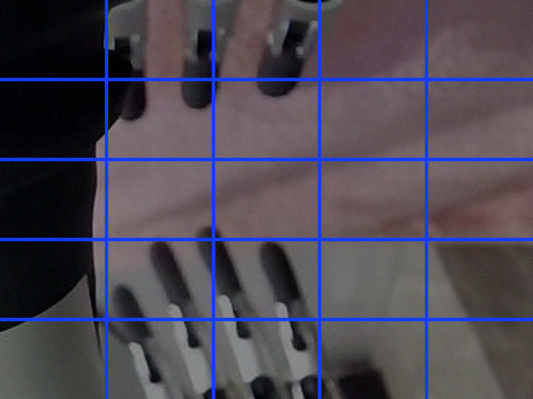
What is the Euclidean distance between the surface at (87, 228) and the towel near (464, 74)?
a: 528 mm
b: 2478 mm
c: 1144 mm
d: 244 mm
d
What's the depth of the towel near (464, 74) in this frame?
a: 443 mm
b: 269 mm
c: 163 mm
b
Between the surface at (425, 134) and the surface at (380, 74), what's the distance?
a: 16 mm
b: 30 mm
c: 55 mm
c
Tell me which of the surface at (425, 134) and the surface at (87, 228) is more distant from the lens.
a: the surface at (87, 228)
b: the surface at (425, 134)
b
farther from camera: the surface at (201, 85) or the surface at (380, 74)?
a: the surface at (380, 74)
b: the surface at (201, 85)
a
